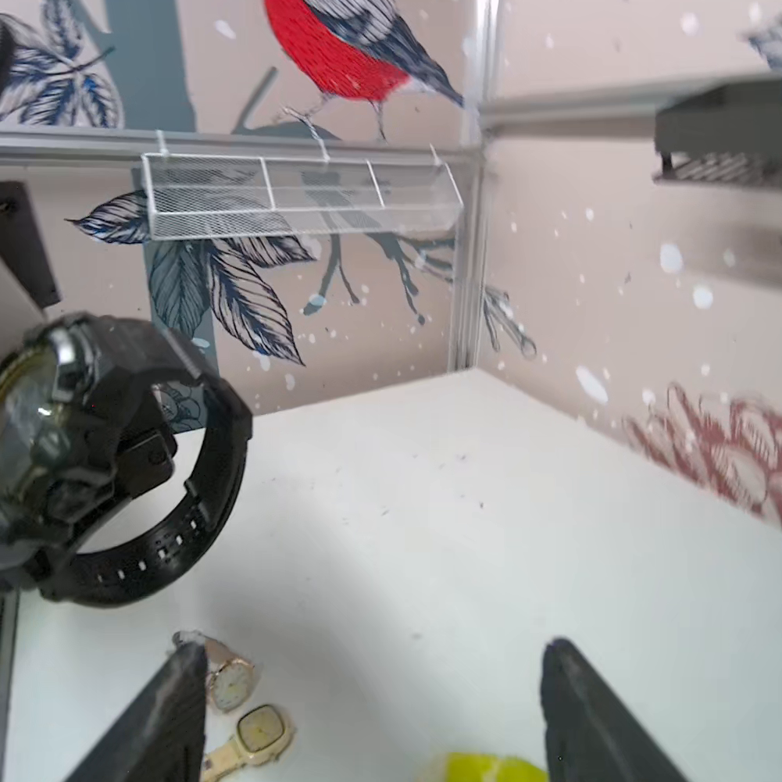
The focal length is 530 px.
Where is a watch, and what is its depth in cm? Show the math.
Position in the image: (231, 672)
Opposite edges: (199, 632), (242, 703)
Span in the image = √((242 − 199)² + (703 − 632)²) = 83 px
True span ≈ 6.3 cm
Distance = focal length × true span ÷ span in the image = 530 × 6.3 ÷ 83 = 40.2 cm
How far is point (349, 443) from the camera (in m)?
0.721
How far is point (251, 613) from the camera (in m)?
0.454
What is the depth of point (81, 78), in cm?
62.1
